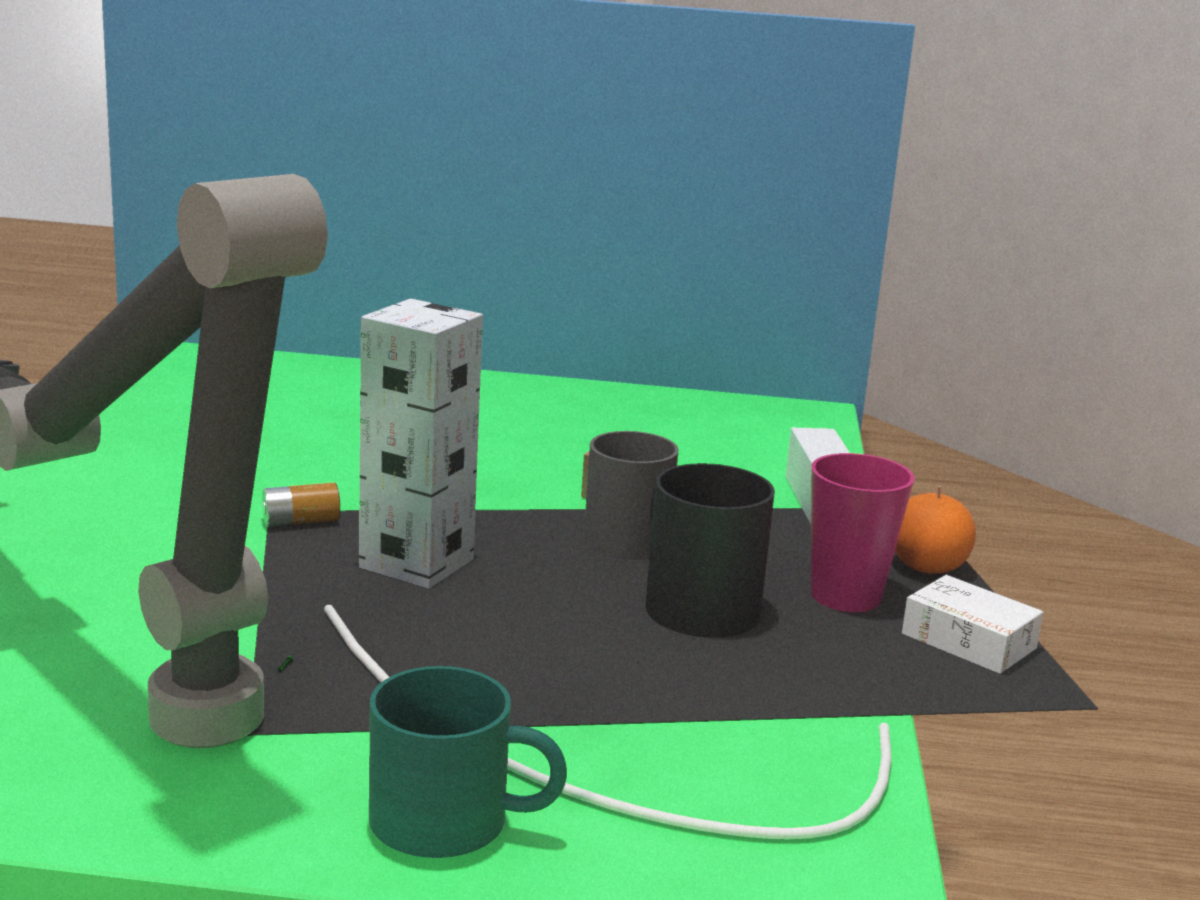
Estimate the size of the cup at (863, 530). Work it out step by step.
Physical size ≈ 12.7 cm
Endpoints: (863, 454), (863, 611)
Size in pixels = 611 - 454 = 157 px
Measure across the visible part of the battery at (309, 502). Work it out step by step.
Physical size ≈ 6.4 cm
Endpoints: (262, 507), (339, 500)
Size in pixels = sqrt((339 - 262)^2 + (507 - 500)^2) = 77 px
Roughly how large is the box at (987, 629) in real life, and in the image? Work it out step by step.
Physical size ≈ 10.2 cm
Endpoints: (907, 599), (1035, 647)
Size in pixels = sqrt((1035 - 907)^2 + (647 - 599)^2) = 137 px
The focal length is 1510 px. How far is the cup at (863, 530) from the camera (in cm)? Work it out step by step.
Depth = focal length * physical size / size in pixels = 1510 * 12.7 / 157 = 122.1 cm
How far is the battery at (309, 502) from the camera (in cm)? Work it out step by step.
Depth = focal length * physical size / size in pixels = 1510 * 6.4 / 77 = 125.5 cm
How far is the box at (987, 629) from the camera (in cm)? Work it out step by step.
Depth = focal length * physical size / size in pixels = 1510 * 10.2 / 137 = 112.4 cm
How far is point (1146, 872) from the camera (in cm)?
236.2
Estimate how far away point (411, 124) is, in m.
1.62
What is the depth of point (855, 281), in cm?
163.5
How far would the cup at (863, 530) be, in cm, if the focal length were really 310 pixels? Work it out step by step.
Depth = focal length * physical size / size in pixels = 310 * 12.7 / 157 = 25.1 cm
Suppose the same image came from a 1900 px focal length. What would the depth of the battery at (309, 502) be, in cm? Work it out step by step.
Depth = focal length * physical size / size in pixels = 1900 * 6.4 / 77 = 157.9 cm
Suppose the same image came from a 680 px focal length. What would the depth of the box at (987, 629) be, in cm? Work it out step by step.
Depth = focal length * physical size / size in pixels = 680 * 10.2 / 137 = 50.6 cm
